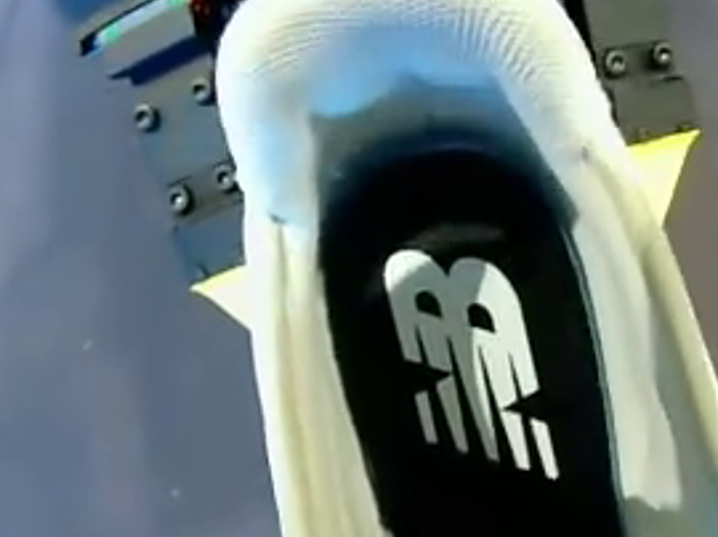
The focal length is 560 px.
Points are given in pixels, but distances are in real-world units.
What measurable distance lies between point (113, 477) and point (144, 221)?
0.307ft

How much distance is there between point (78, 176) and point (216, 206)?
0.421 feet

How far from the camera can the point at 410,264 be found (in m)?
0.128

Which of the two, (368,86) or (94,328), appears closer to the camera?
(368,86)

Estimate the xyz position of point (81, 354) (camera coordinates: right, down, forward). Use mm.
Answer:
(-111, 28, 200)

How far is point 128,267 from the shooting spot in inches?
7.77

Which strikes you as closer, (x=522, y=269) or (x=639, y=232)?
(x=639, y=232)

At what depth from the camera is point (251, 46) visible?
0.194ft

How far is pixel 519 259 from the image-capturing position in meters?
0.120

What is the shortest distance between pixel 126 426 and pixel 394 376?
119mm

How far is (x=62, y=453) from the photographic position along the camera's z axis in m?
0.198

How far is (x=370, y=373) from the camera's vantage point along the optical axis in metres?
0.129

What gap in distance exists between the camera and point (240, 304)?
127 mm

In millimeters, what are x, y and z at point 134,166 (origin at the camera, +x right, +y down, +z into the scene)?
(-88, -41, 203)

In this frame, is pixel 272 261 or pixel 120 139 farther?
pixel 120 139

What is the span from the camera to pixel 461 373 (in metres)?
0.126

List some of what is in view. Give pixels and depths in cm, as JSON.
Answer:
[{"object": "black insole", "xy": [469, 354], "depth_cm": 12.5}]

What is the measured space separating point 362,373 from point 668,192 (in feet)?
0.276
